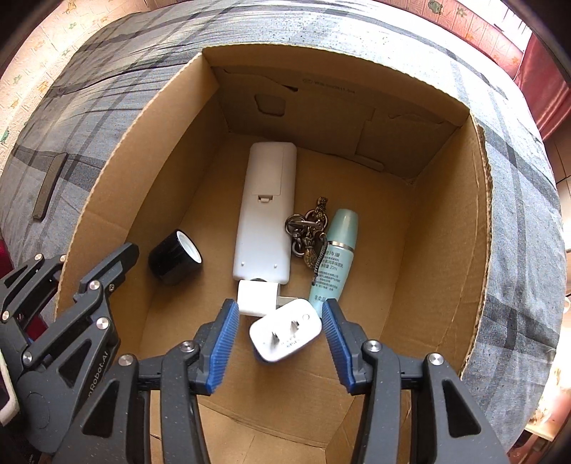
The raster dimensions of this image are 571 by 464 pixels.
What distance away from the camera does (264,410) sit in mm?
159

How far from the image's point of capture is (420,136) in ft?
0.44

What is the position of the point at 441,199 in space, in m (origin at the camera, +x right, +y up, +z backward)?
(0.117, 0.035, -0.127)

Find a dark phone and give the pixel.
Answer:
[48,186]

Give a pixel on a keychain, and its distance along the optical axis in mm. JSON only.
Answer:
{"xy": [308, 232], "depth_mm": 174}

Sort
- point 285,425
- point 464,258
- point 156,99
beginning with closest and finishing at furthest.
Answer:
point 464,258 → point 156,99 → point 285,425

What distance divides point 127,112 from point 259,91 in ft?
0.94

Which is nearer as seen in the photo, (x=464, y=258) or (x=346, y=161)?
(x=464, y=258)

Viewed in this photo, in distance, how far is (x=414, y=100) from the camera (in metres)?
0.11

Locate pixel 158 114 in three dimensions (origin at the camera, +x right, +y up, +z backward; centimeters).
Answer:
(-8.6, 9.2, -11.4)

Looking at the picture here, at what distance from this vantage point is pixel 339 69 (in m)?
0.11

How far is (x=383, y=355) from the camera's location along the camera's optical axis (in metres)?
0.07

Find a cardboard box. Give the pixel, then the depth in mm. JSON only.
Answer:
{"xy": [106, 199], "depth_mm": 103}

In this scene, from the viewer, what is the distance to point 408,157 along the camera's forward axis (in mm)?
165

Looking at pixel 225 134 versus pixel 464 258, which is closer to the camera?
pixel 464 258

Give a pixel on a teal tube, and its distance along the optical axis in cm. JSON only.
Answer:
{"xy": [333, 257], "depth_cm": 16.1}

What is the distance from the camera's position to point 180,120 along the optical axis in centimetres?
13.3

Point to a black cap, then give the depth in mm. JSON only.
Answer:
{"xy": [175, 257], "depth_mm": 159}

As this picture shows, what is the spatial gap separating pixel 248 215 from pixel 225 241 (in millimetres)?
34

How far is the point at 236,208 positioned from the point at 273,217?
0.140 feet

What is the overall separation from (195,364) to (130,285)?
12.3 cm

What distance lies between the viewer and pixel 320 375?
0.534 feet

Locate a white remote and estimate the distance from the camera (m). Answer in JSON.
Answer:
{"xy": [266, 211], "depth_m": 0.178}
